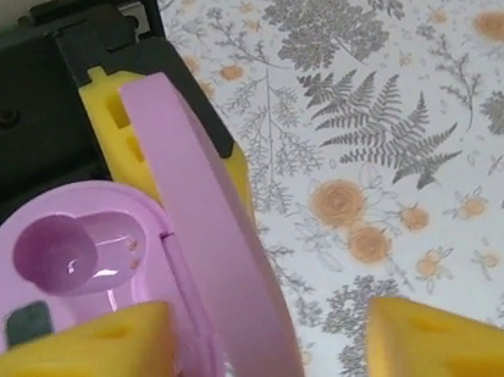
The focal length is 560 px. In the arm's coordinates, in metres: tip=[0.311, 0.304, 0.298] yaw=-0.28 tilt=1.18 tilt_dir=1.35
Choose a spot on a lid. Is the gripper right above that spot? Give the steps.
Lid: at (242, 300)
Where the gripper would land: (271, 327)
Error right in the image: about -0.001 m
Error up in the image: about -0.004 m
Image right, in the arm's axes = (cos(yaw), sin(yaw)) = (cos(-0.28), sin(-0.28)) = (0.961, -0.276)
Image up, in the arm's axes = (-sin(yaw), cos(yaw)) = (0.276, 0.961)
Move = error right * image right + error up * image up = -0.001 * (0.961, -0.276) + (-0.004) * (0.276, 0.961) = (-0.002, -0.004) m
Target = tip + move = (0.311, 0.304) + (-0.002, -0.004) = (0.309, 0.300) m
Length of the move = sqrt((-0.002)^2 + (-0.004)^2) = 0.004 m
Lined up (within 0.02 m)? 0.004 < 0.02, so yes
